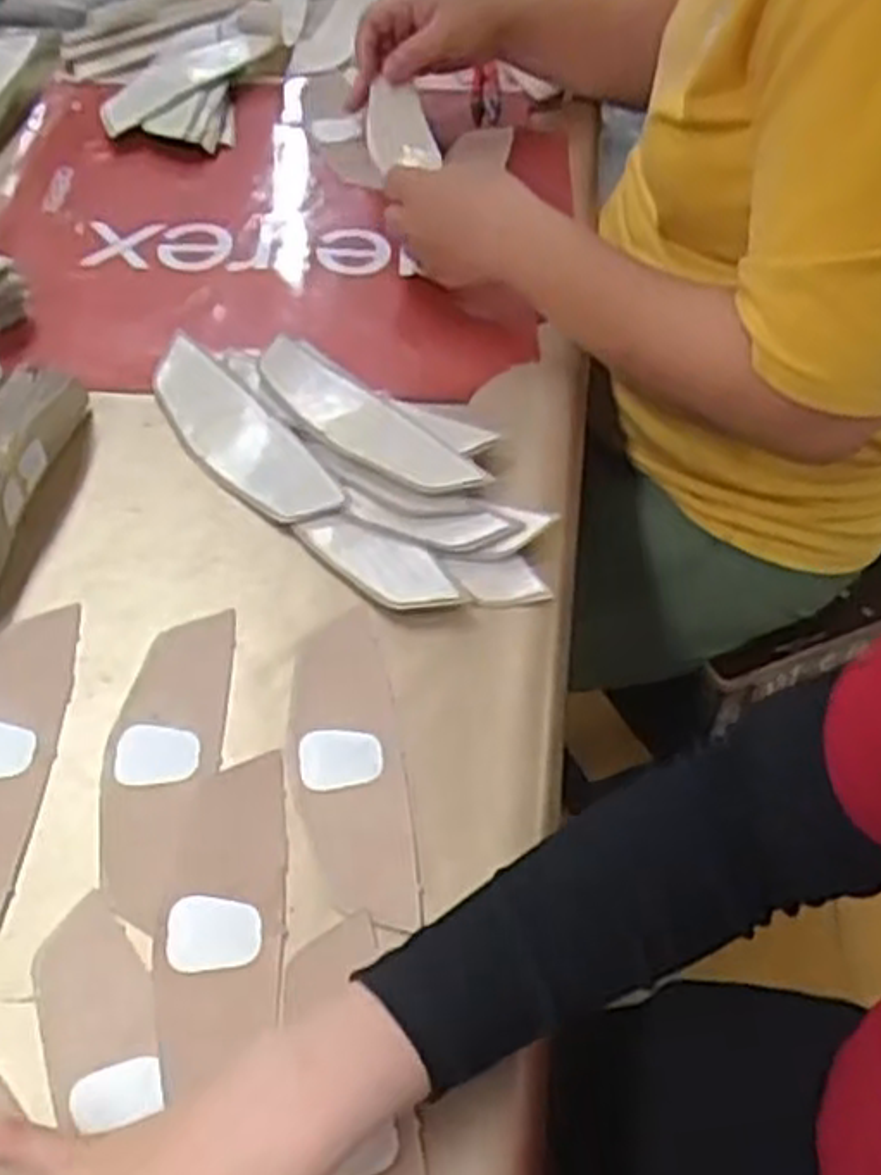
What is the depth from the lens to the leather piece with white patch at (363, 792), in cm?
54.8
